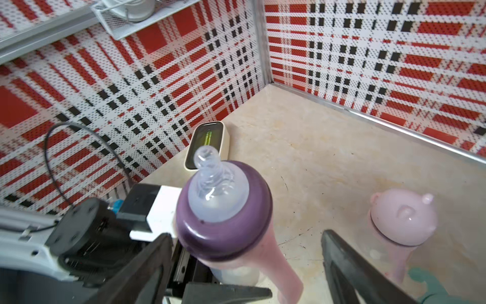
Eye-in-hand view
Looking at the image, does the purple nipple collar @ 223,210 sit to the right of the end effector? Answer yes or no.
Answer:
No
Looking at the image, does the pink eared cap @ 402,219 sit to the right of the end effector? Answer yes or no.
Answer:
Yes
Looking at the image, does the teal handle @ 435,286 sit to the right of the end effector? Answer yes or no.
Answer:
Yes
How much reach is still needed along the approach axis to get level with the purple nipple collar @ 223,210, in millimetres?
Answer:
Roughly 7 mm
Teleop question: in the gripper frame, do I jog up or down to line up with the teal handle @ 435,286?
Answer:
Down
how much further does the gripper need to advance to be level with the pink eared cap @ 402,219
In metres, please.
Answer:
Roughly 0.10 m
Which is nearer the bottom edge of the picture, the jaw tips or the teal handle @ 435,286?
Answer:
The teal handle @ 435,286
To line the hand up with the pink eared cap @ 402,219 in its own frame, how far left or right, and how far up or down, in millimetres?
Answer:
206 mm to the right / 89 mm down
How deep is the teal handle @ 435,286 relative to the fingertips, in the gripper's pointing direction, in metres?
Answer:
Roughly 0.06 m
